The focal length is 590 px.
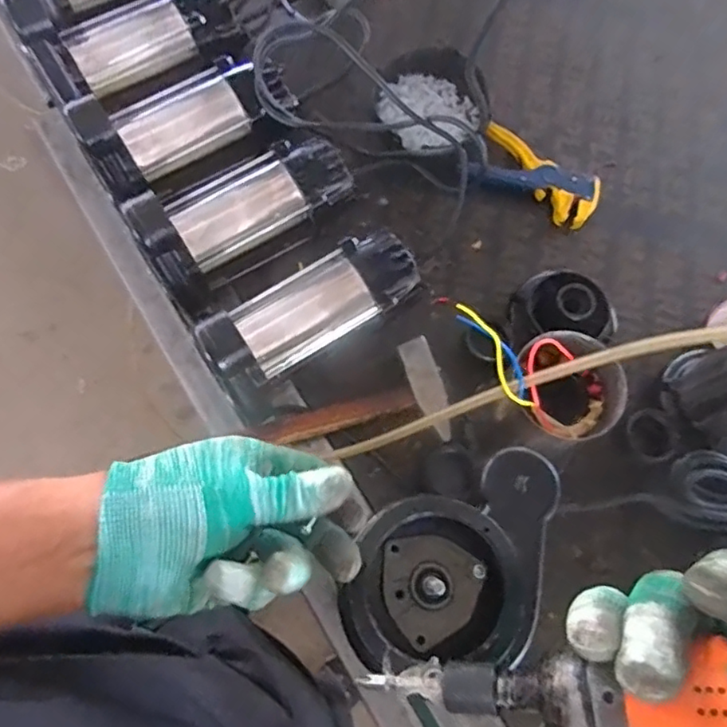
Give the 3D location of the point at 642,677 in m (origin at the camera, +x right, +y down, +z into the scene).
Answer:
(0.088, 0.100, 0.185)

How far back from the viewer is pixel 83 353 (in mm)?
1480

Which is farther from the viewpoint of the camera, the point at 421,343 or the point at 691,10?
the point at 691,10

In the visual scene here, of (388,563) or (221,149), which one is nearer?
(388,563)

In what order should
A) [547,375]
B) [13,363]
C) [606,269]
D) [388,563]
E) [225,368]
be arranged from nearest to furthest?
[388,563], [547,375], [225,368], [606,269], [13,363]

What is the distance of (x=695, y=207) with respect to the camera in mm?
710

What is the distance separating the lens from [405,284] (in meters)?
0.605

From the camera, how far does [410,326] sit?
664 millimetres

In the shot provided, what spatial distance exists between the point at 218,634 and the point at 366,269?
355 millimetres

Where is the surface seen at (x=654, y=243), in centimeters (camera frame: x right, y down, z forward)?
(34.8, -14.4, 70.2)

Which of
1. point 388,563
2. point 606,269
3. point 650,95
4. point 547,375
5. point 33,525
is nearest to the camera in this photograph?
point 33,525

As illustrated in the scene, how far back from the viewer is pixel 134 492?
0.277 m

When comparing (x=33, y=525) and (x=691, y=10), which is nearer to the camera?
(x=33, y=525)

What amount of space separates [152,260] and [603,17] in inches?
27.05

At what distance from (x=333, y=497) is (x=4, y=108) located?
1705 mm

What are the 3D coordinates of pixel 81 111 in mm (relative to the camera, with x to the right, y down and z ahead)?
(-265, -237, 551)

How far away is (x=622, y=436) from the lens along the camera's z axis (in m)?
0.609

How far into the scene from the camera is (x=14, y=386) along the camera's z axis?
1456 millimetres

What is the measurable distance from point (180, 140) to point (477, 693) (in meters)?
0.599

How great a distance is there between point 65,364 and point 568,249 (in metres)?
1.276

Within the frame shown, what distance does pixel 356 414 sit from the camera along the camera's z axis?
2.017 ft

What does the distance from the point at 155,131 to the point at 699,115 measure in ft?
2.245

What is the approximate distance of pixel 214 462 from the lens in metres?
0.304
